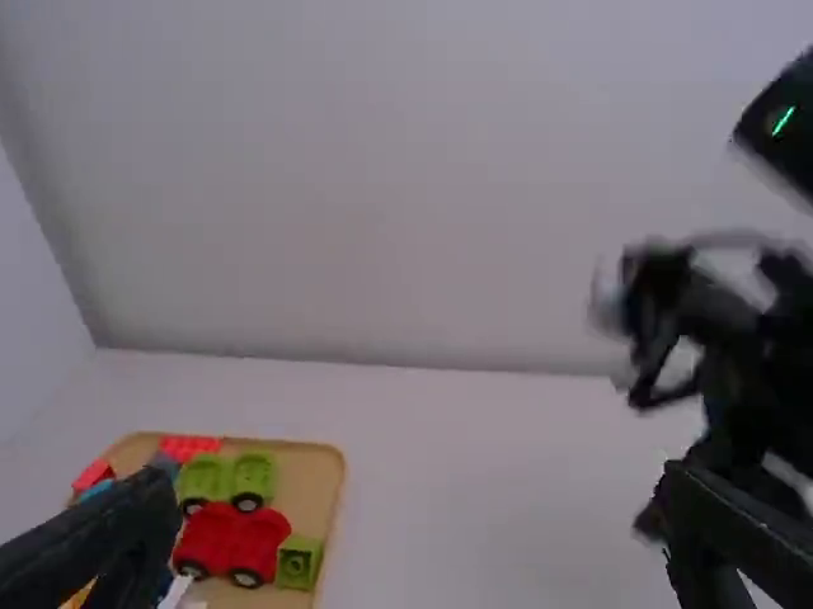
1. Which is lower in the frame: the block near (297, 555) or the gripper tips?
The block near (297, 555) is lower in the frame.
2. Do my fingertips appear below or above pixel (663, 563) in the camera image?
The fingertips appear above pixel (663, 563) in the camera image.
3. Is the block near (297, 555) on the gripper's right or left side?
The answer is left.
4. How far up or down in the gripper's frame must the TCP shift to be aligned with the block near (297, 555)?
It's 12.0 inches down.
